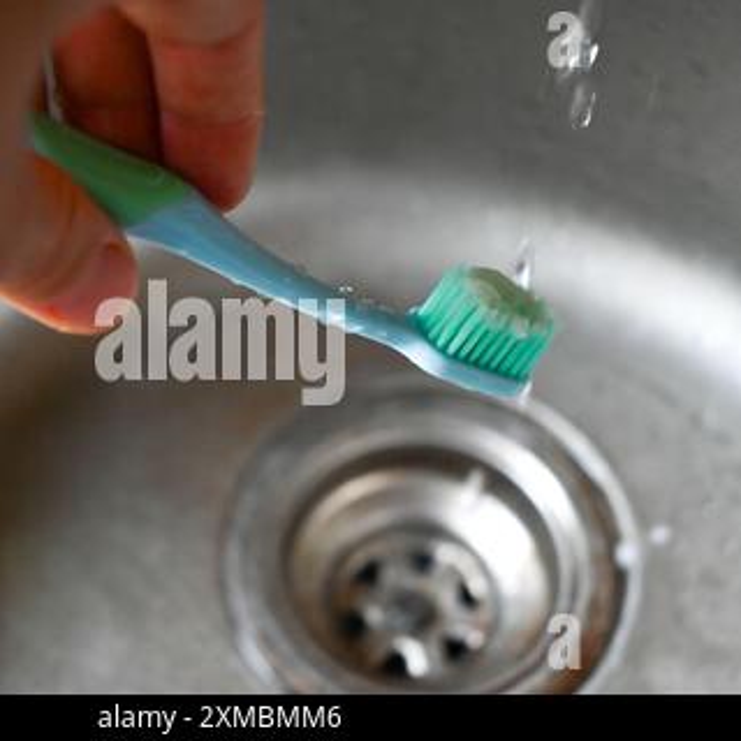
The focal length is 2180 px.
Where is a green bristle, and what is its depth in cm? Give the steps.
Pixel: (487, 323)
Endpoints: (429, 297), (547, 346)
Apparent size = √((547 - 429)² + (346 - 297)²) = 128 px
True size ≈ 2.6 cm
Distance = focal length · true size / apparent size = 2180 · 2.6 / 128 = 44.3 cm
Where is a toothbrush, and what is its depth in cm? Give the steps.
Pixel: (431, 332)
Endpoints: (33, 142), (538, 360)
Apparent size = √((538 - 33)² + (360 - 142)²) = 550 px
True size ≈ 11.3 cm
Distance = focal length · true size / apparent size = 2180 · 11.3 / 550 = 44.8 cm
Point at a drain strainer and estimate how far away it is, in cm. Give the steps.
Pixel: (429, 552)
Endpoints: (225, 556), (637, 547)
Apparent size = √((637 - 225)² + (556 - 547)²) = 412 px
True size ≈ 9.7 cm
Distance = focal length · true size / apparent size = 2180 · 9.7 / 412 = 51.3 cm
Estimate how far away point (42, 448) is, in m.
0.525
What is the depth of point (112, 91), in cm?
43.8
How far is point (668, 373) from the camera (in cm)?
52.0
